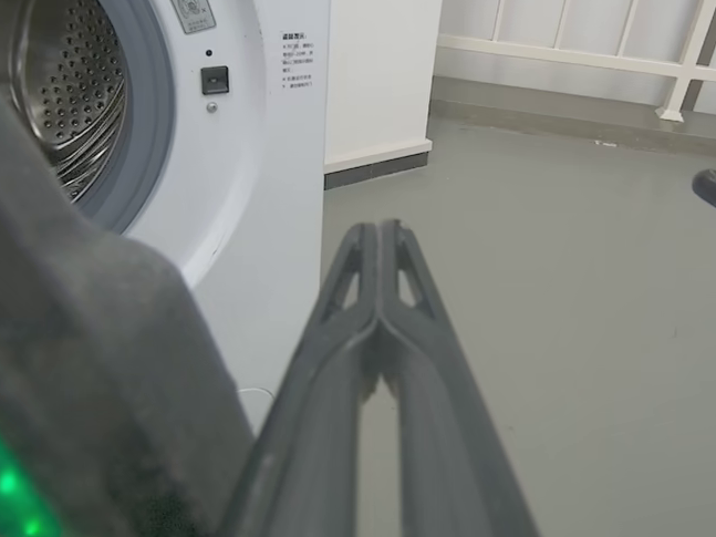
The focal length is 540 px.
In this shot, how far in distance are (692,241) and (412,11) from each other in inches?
31.70

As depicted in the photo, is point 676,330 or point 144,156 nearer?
point 144,156

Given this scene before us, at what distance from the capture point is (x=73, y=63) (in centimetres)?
41.6

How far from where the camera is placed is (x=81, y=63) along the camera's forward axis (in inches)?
16.38

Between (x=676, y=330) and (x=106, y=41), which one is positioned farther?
(x=676, y=330)

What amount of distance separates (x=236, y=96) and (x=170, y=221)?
0.406ft

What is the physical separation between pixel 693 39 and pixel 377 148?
0.98 m

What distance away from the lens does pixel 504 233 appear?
45.23 inches

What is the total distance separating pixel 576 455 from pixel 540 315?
276mm

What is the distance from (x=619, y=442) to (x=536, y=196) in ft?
2.23

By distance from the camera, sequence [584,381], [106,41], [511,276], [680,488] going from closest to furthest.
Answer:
[106,41] → [680,488] → [584,381] → [511,276]

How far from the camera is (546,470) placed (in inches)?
28.05

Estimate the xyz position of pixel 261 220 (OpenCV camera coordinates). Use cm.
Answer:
(-9.0, -4.5, 51.2)

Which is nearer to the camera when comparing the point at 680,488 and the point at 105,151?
the point at 105,151

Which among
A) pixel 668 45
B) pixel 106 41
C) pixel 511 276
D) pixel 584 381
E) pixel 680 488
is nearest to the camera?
pixel 106 41

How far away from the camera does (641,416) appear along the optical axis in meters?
0.78

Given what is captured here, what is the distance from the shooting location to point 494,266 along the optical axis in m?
1.06

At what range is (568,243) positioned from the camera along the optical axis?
3.711ft

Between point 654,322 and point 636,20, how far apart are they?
40.14 inches

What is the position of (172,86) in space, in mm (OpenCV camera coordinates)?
(-147, -143, 424)

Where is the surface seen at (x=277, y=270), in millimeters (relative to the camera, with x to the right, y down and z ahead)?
(-81, 1, 556)

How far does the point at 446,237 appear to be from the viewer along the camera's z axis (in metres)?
1.13

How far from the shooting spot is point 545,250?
110.7 centimetres
